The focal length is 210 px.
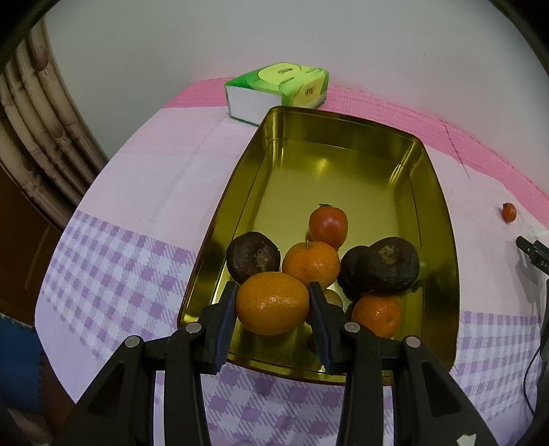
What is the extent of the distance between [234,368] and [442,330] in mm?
155

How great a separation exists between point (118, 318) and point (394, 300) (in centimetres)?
22.7

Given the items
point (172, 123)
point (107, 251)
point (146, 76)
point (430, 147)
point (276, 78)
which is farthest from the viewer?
point (146, 76)

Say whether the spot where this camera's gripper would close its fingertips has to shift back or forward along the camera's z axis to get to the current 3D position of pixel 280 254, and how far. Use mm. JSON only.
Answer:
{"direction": "forward", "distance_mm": 28}

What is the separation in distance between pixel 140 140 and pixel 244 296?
32.6cm

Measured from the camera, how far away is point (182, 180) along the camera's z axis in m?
0.218

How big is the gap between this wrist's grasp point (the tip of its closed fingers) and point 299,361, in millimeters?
60

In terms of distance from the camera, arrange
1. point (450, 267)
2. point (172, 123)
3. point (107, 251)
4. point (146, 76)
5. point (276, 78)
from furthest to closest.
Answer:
point (146, 76) → point (172, 123) → point (276, 78) → point (107, 251) → point (450, 267)

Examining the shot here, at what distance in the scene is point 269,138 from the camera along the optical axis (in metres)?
0.215

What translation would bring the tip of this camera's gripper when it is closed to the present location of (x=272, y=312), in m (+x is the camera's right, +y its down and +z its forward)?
(-0.001, 0.003, -0.035)

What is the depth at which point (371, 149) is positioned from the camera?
21.9cm

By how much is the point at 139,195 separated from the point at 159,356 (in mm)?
211

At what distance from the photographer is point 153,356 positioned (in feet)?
0.200

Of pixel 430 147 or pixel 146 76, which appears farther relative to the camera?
pixel 146 76

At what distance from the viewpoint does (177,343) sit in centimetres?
6.5

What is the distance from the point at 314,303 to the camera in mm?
95

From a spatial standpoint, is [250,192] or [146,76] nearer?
[250,192]

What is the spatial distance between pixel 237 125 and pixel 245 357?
0.278 meters

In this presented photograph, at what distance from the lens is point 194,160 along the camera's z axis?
0.764 feet

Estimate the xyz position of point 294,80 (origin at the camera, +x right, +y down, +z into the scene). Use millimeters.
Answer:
(26, -193, 216)

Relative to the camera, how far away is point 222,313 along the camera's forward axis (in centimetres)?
8.6

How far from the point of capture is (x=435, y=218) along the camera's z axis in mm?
148

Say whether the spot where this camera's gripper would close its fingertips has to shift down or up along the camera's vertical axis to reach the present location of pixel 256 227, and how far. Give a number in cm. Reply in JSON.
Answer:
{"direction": "up", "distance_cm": 4.0}

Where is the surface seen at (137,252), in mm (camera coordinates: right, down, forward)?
(-133, 19, 175)

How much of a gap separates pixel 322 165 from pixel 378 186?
0.066 metres

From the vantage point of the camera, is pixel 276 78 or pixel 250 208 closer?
pixel 250 208

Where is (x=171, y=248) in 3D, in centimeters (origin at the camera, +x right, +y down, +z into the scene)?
(-9.3, 1.3, 17.6)
